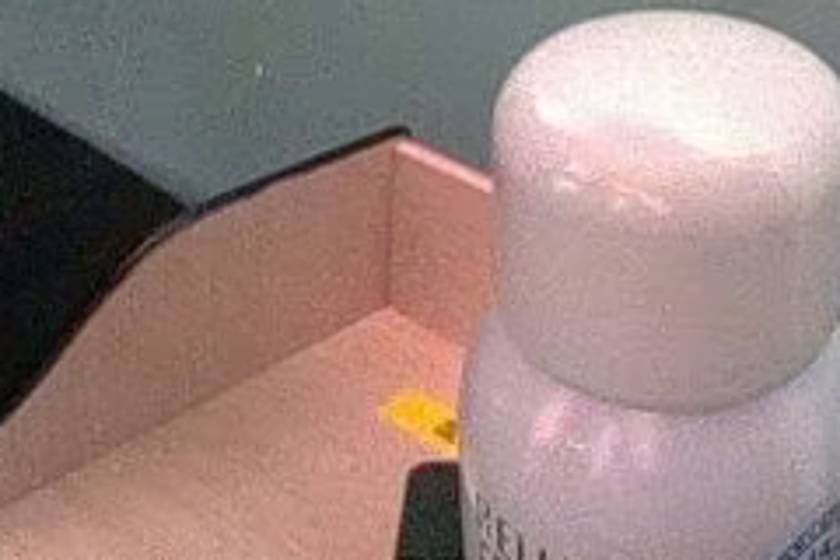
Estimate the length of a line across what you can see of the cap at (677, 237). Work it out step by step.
Real size ≈ 3.5 cm
Opposite edges: (677, 12), (677, 407)
Size in pixels = 407 − 12 = 395 px
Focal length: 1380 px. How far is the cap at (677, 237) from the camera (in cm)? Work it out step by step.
Distance from the camera = focal length × real size / size in pixels = 1380 × 3.5 / 395 = 12.2 cm
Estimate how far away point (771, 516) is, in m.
0.125
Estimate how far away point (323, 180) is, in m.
0.367
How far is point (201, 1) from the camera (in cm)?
58.1
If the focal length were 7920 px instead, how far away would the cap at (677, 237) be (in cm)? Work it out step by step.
Distance from the camera = focal length × real size / size in pixels = 7920 × 3.5 / 395 = 70.2 cm
